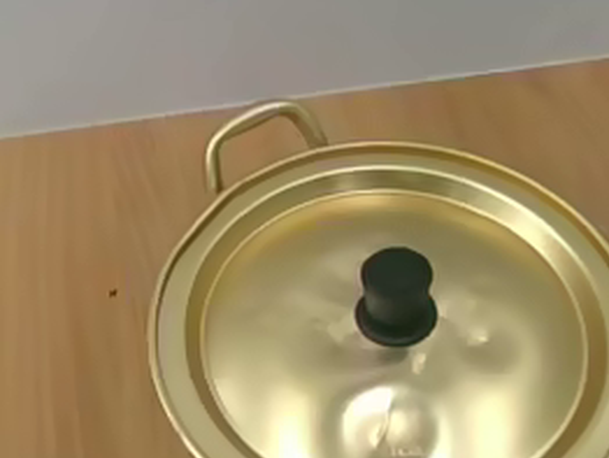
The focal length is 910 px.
how long the black knob located at (398, 298) in real life
Reply in plain English.
Around 3.4cm long.
I'm about to grab the black knob located at (398, 298). How wide is it? Reply in plain English.
Roughly 2.2cm.
Depth estimate for the black knob located at (398, 298), please. Reply in plain English.
It's roughly 29.2cm from the lens.
